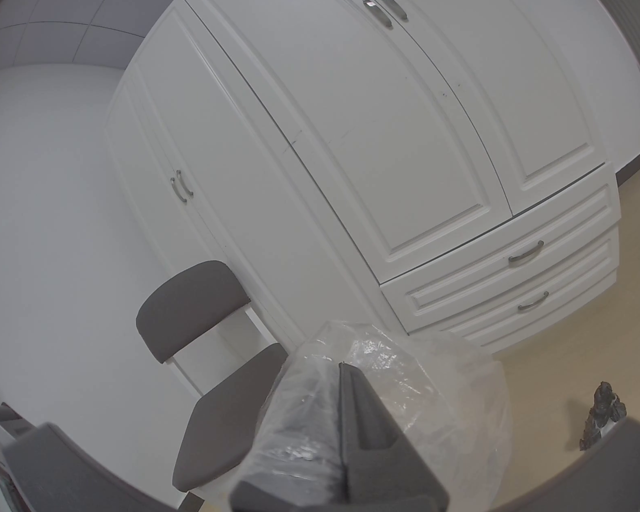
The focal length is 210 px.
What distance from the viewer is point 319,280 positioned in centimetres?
61.7

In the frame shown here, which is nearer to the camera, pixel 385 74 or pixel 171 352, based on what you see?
pixel 385 74

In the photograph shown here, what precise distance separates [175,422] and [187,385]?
1.347 feet

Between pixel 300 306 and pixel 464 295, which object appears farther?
pixel 300 306

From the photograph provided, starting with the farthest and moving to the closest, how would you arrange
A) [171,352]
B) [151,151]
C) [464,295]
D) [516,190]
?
[151,151] > [171,352] > [464,295] > [516,190]

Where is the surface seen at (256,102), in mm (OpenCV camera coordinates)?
(-174, -410, 477)

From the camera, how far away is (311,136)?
476mm

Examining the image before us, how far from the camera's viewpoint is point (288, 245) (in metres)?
0.604

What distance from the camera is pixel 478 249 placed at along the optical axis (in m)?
0.436

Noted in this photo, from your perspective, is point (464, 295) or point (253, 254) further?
point (253, 254)

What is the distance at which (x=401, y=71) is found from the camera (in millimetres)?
361

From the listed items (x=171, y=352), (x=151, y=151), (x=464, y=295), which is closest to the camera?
(x=464, y=295)

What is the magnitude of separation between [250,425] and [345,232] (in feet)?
1.617

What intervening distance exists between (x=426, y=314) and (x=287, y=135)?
2.007 ft

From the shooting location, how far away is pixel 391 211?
0.488 meters

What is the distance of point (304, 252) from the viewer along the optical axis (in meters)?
0.598

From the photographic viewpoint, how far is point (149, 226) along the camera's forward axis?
2.548 ft

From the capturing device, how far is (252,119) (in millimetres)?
498

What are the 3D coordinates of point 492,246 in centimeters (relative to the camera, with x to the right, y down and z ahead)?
(42.3, -2.6, 42.1)

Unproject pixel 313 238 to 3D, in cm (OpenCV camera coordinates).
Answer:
(-1.6, -4.7, 57.3)

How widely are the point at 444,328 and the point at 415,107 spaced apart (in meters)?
0.603

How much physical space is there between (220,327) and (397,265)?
0.778m

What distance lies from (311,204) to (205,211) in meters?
0.378
